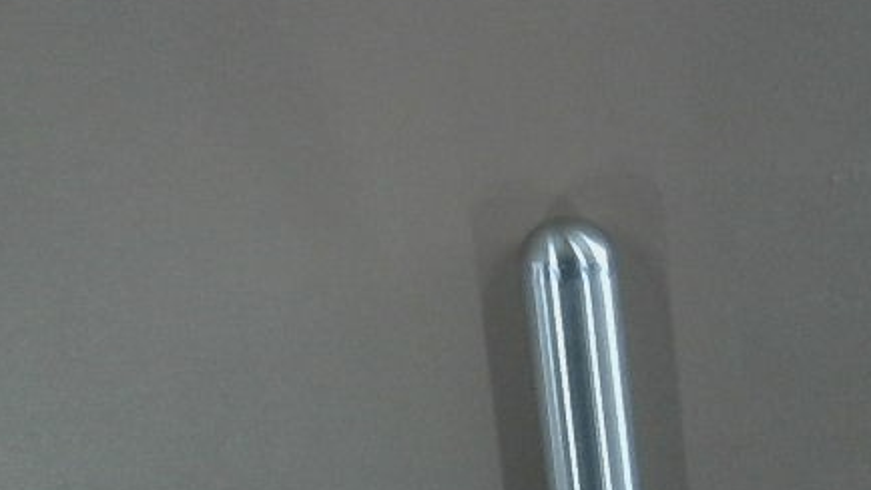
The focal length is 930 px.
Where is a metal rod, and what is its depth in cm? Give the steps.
Position in the image: (568, 270)
Edges: (548, 463), (632, 453)
Size in the image = √((632 − 548)² + (463 − 453)²) = 85 px
Real size ≈ 2.2 cm
Distance from the camera = focal length × real size / size in the image = 930 × 2.2 / 85 = 24.1 cm
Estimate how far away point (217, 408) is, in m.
0.251
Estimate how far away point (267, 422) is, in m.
0.252
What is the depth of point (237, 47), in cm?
22.5
